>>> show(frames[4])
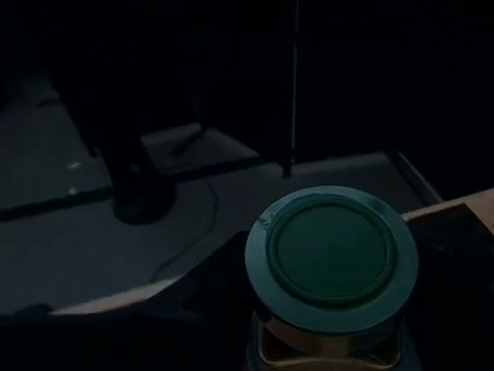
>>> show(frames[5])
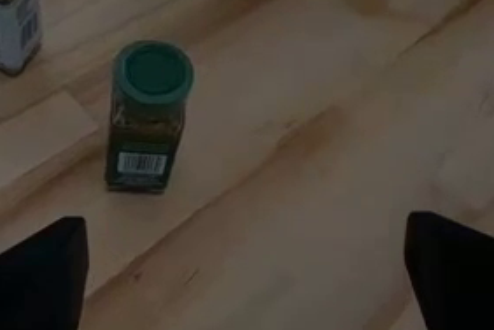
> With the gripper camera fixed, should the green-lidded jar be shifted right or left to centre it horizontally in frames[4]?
Left.
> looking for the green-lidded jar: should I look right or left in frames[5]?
Left.
